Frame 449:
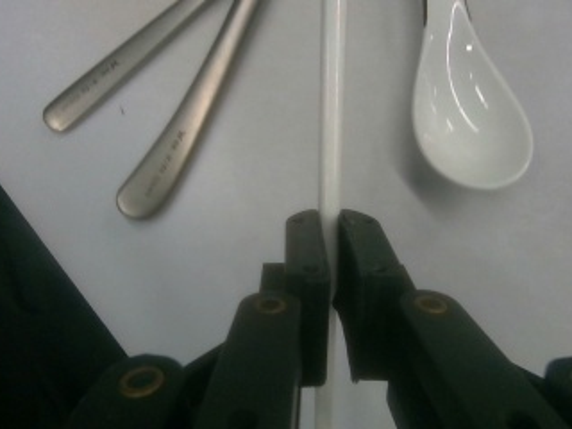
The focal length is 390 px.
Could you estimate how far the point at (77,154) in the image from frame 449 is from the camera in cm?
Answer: ~16.0 cm.
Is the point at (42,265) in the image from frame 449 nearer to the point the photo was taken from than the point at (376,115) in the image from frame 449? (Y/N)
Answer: N.
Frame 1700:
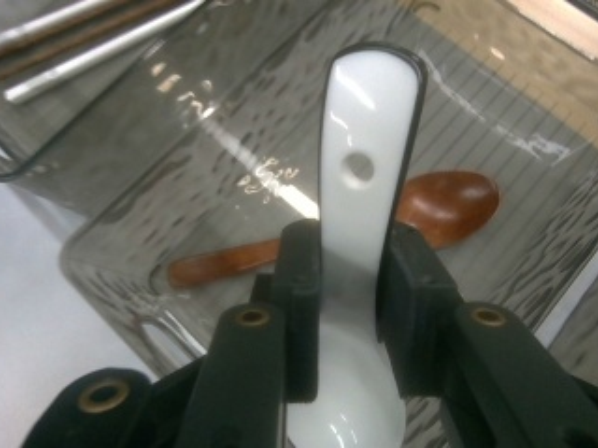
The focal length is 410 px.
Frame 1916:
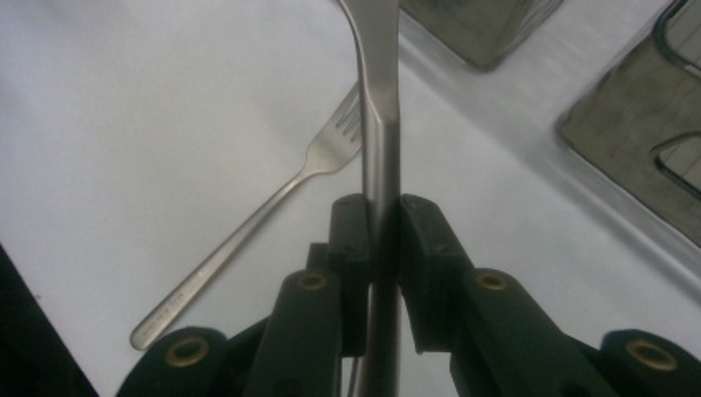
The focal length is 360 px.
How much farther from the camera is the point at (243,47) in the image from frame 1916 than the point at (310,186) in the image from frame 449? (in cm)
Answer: 5.6 cm.
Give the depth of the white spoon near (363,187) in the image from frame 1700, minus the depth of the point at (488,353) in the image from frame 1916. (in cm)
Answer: 2.3 cm.
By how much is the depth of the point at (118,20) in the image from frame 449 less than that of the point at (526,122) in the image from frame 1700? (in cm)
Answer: 7.9 cm.
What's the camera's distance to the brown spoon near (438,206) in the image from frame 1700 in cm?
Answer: ~20.9 cm.
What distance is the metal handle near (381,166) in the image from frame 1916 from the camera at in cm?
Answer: ~8.4 cm.
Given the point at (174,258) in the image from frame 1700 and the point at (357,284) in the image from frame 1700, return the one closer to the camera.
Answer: The point at (357,284) in the image from frame 1700.
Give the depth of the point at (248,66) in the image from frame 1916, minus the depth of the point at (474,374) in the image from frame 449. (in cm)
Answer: 15.9 cm.
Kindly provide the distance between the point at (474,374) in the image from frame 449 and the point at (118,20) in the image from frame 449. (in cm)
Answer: ~17.7 cm.
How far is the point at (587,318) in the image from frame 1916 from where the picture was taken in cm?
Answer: ~16.7 cm.
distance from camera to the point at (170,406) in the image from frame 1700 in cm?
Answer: ~6.2 cm.
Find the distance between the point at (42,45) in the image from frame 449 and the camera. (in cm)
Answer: ~16.2 cm.
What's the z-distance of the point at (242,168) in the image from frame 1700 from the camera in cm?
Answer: ~24.5 cm.
